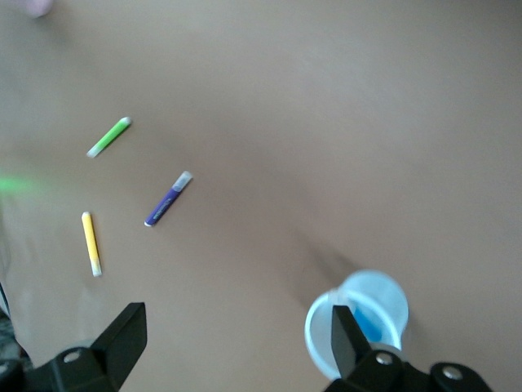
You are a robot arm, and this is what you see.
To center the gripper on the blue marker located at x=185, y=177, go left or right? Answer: left
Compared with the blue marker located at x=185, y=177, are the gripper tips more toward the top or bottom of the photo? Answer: bottom
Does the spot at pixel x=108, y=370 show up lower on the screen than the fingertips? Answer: yes
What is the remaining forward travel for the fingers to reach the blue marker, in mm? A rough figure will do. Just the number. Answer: 359
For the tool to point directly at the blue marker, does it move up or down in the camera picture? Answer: up
